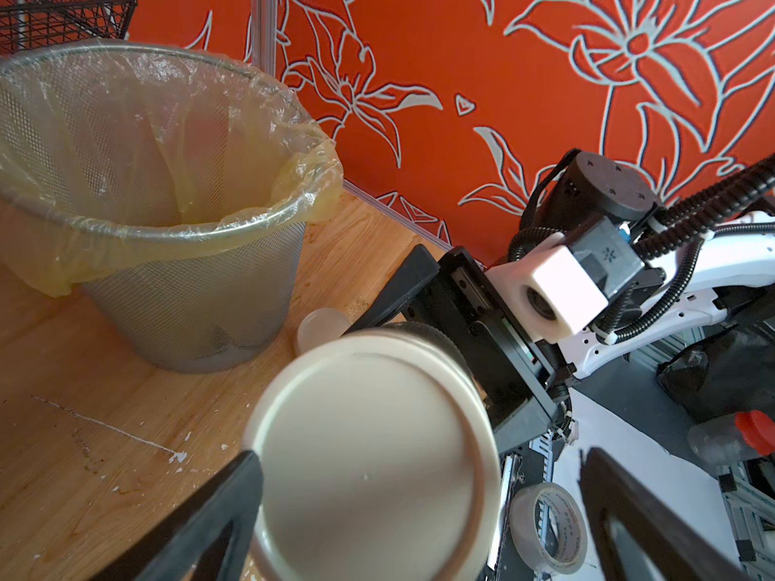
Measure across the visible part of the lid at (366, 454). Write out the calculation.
Real size ≈ 6.9 cm
Edges: (258, 454), (497, 454)
Apparent size = 497 - 258 = 239 px
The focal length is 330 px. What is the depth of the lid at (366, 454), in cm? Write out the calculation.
Depth = focal length · real size / apparent size = 330 · 6.9 / 239 = 9.5 cm
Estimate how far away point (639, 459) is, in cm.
61.2
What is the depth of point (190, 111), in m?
0.380
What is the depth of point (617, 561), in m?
0.079
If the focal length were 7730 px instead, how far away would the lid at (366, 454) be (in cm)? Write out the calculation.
Depth = focal length · real size / apparent size = 7730 · 6.9 / 239 = 223.2 cm
